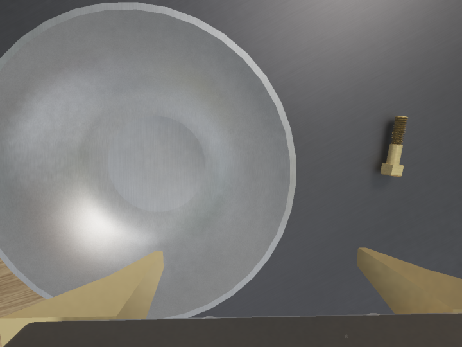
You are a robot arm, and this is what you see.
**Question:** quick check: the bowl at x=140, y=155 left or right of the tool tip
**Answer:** Left

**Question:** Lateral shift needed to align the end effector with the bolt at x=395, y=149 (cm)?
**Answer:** Right by 9.7 cm

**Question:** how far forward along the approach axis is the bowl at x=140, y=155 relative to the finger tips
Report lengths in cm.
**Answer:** 8.0 cm

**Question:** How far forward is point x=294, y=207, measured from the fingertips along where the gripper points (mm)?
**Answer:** 87 mm

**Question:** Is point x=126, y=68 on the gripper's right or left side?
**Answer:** Left

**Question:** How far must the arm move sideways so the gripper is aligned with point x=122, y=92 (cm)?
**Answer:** Left by 7.6 cm

